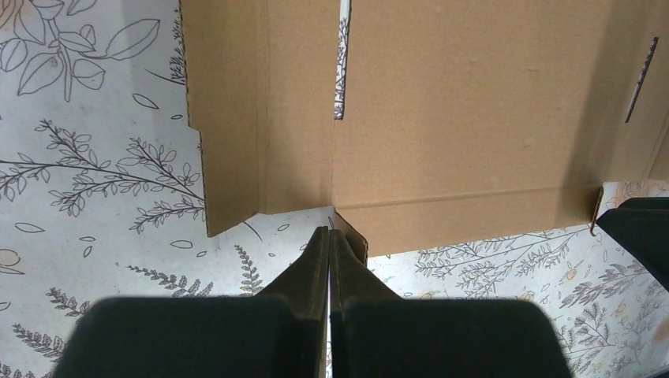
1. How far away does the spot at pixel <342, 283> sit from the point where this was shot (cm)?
I'd estimate 8.6 cm.
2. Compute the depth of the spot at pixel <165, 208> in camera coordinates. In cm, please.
The spot at pixel <165, 208> sits about 13.6 cm away.
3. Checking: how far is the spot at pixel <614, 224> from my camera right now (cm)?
The depth is 19.4 cm.
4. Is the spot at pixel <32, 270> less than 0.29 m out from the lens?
Yep.
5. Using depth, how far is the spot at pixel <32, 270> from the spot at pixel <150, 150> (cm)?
That's roughly 6.4 cm.
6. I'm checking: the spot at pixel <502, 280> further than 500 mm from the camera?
Nope.
